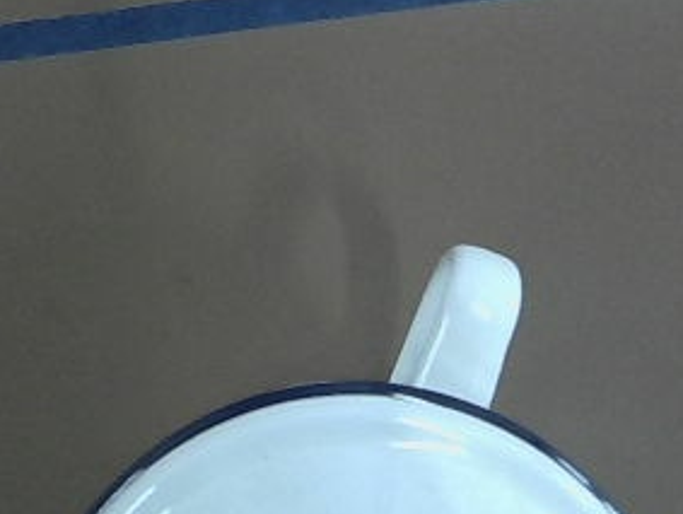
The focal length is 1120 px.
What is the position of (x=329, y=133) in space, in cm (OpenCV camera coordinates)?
(-0.3, -3.2, 28.5)

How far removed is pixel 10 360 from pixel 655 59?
0.594ft

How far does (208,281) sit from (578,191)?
0.10 meters

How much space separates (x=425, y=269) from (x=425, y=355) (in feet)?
0.22

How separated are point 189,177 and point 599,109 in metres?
0.11

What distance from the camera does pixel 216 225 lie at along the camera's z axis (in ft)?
0.93

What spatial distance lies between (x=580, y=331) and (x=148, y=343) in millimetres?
109

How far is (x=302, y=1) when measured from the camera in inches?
11.26

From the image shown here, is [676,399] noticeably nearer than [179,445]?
No

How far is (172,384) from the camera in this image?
0.28 metres

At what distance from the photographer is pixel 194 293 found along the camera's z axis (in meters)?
0.28

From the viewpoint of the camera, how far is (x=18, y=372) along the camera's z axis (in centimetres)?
28.2

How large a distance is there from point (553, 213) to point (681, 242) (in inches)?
1.29

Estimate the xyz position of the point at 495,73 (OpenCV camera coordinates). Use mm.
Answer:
(39, -47, 287)

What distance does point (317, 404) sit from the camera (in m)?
0.18

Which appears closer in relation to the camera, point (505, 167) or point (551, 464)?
point (551, 464)

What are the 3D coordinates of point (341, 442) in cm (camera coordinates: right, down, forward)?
(0.0, 3.0, 18.4)

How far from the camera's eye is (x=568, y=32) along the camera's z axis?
288mm

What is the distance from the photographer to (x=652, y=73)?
288 millimetres

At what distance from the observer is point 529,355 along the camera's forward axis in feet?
0.94

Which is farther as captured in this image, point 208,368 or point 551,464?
point 208,368
